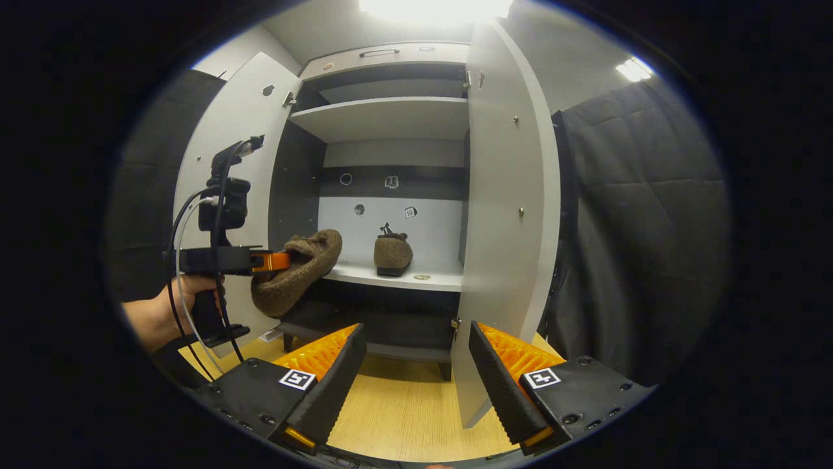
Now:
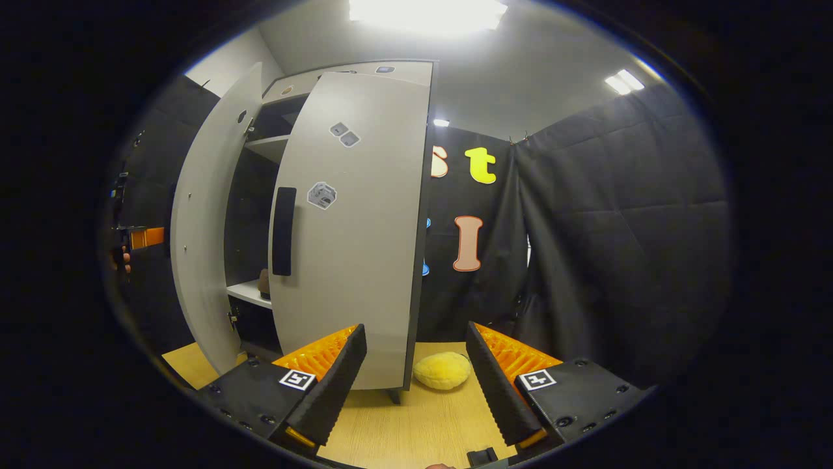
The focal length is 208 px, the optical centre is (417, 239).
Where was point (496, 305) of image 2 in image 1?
hidden
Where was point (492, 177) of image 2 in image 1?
hidden
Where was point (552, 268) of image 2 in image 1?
[588, 240]
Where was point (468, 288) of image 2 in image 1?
hidden
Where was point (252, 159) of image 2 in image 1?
[294, 130]
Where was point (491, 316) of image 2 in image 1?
hidden
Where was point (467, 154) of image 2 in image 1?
hidden
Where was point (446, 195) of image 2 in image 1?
hidden
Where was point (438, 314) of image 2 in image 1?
hidden
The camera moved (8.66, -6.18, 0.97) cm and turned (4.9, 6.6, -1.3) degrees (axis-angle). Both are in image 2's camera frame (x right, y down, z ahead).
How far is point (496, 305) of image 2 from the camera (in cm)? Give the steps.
Match in image 1: hidden, so can't triangulate
Estimated depth: about 103.5 cm
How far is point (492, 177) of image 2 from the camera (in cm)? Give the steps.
Match in image 1: hidden, so can't triangulate
Estimated depth: about 109.1 cm
